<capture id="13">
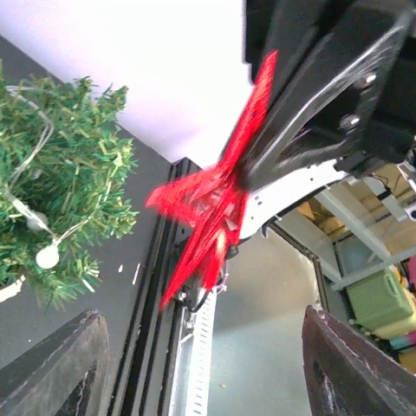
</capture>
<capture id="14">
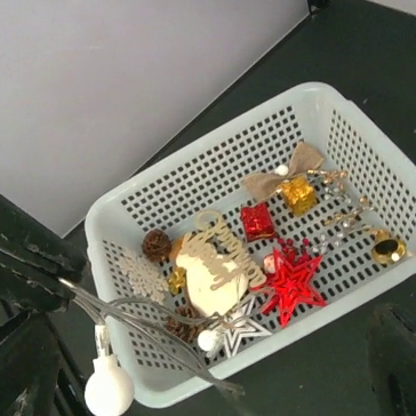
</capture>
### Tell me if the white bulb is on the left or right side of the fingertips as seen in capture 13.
left

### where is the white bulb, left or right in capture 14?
left

